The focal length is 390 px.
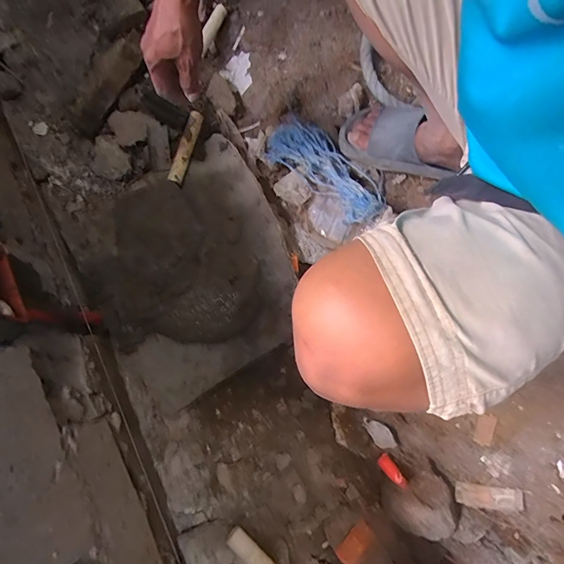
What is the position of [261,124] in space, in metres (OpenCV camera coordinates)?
(-0.041, -0.318, 0.778)

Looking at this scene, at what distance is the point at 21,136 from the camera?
72.0cm

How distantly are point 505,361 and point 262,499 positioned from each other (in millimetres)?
476

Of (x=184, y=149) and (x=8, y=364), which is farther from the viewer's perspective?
(x=184, y=149)

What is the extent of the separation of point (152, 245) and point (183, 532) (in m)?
0.44

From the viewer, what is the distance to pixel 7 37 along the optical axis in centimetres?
76.5

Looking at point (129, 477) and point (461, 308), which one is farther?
point (129, 477)

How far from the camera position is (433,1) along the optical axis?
396 millimetres

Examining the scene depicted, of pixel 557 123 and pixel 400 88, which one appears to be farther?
pixel 400 88

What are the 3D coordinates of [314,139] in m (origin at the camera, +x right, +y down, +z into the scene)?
(0.060, -0.263, 0.710)

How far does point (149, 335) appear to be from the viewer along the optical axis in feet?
2.18

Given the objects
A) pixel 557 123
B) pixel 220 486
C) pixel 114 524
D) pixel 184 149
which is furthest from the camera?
pixel 184 149

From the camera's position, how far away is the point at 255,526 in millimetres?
600

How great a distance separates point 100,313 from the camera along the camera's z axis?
64.1 centimetres

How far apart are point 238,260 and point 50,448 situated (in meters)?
0.38

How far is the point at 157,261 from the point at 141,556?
40.4 cm

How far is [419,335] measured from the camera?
0.25m

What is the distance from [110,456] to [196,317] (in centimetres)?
22.6

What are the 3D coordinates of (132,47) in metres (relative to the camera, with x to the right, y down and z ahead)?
(-0.296, -0.464, 0.765)

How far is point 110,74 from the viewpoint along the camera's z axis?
75.9cm

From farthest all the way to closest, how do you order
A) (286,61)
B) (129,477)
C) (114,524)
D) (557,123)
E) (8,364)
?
(286,61) → (129,477) → (114,524) → (8,364) → (557,123)

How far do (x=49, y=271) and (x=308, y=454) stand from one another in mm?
498

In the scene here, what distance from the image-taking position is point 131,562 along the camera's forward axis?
1.409 ft
